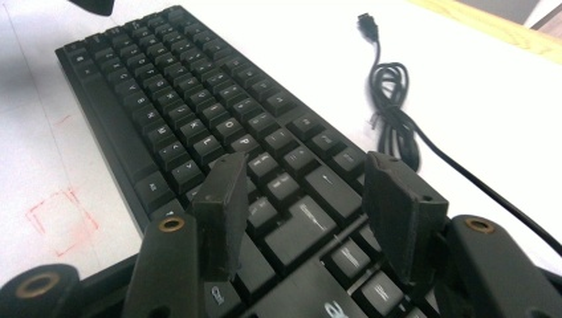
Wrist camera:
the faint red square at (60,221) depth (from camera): 170 mm
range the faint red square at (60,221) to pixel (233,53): 173 mm
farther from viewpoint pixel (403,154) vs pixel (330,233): pixel (403,154)
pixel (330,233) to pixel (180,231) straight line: 91 mm
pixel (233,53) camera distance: 244 mm
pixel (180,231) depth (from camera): 66 mm
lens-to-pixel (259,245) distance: 142 mm
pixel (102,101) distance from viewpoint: 210 mm
